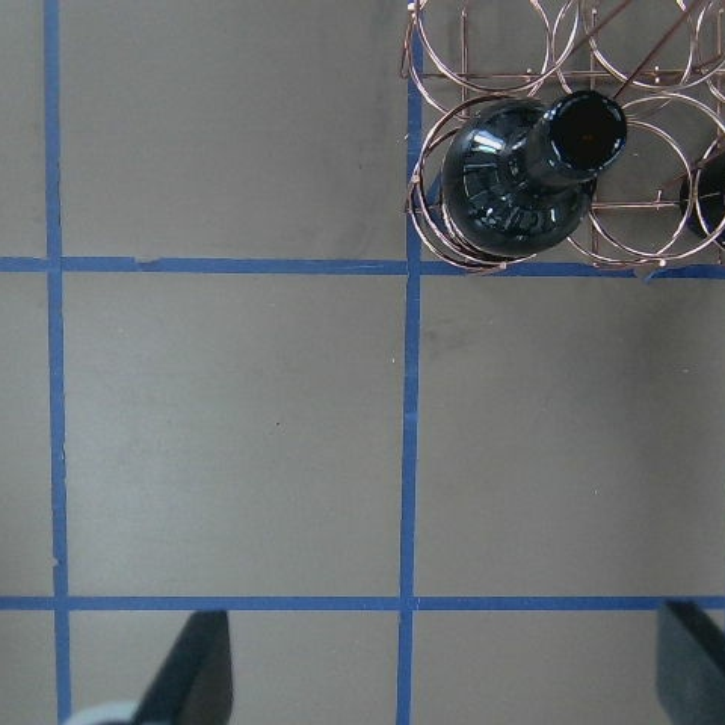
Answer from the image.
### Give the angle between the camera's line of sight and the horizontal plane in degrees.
85 deg

